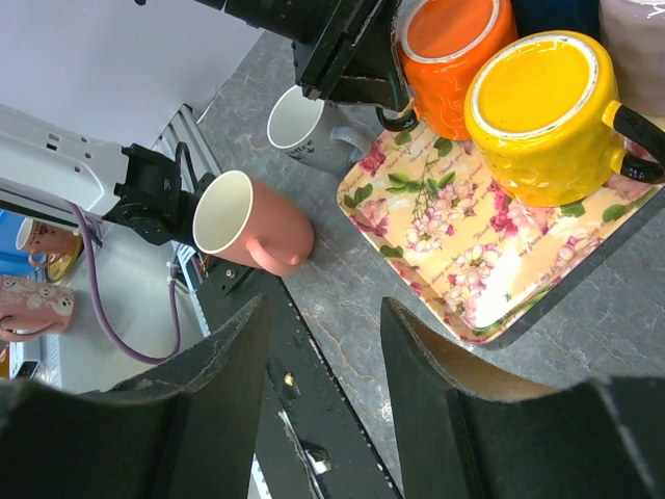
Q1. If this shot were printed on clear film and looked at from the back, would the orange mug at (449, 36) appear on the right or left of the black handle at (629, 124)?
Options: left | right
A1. right

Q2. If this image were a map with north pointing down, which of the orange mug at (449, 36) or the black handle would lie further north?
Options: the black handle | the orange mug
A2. the black handle

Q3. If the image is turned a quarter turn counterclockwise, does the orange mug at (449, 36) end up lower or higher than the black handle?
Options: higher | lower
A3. lower

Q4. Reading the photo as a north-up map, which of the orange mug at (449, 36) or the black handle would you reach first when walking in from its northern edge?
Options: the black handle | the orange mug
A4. the orange mug

